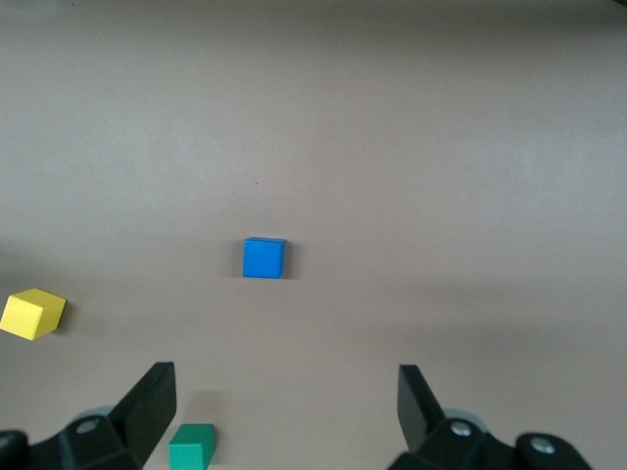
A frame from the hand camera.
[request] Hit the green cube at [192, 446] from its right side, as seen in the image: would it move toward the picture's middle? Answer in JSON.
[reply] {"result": "no"}
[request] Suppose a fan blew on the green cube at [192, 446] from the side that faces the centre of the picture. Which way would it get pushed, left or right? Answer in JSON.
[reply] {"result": "left"}
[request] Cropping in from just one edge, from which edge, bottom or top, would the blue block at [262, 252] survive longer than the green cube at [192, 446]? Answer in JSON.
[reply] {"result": "bottom"}
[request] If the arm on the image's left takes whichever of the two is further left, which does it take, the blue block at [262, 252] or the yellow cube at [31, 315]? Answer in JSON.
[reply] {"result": "the yellow cube"}
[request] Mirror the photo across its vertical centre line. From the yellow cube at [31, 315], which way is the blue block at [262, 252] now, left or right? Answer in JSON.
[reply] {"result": "left"}
